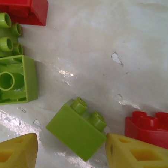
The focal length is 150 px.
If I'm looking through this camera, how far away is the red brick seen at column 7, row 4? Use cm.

8.7

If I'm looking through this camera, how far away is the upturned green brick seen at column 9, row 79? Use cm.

11.0

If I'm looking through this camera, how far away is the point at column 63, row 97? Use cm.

11.6

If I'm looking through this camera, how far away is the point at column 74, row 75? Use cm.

11.6

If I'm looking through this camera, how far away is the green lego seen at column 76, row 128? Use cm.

8.5

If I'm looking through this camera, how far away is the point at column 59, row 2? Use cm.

11.6

